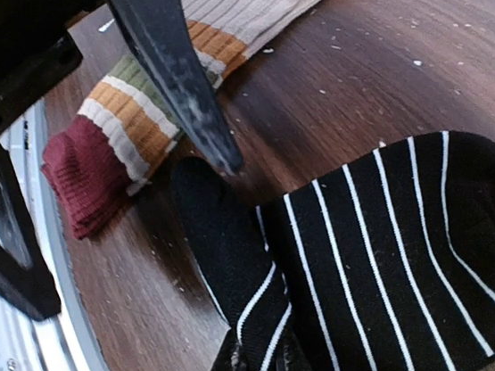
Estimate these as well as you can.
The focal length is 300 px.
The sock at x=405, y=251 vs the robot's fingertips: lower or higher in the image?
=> Higher.
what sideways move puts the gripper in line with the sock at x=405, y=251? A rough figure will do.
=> Right: 0.05m.
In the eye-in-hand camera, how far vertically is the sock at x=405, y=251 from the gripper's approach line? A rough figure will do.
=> Up: 0.03m.
